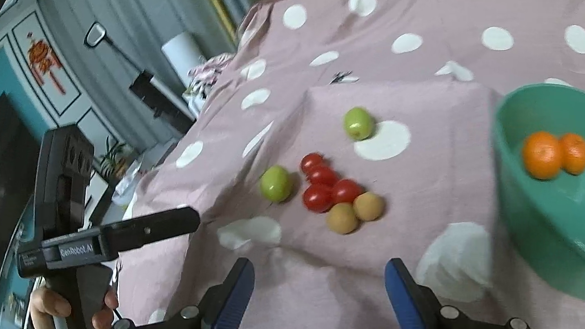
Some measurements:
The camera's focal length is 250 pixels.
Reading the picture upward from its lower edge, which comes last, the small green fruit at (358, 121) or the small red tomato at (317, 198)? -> the small green fruit
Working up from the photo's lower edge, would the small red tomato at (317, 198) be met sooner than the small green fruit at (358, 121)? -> yes
